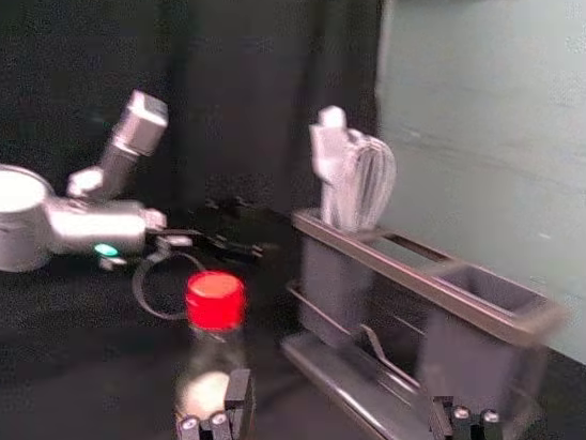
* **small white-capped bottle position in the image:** not visible
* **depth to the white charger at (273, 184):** can't see any white charger
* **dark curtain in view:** yes
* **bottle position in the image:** (214, 337)
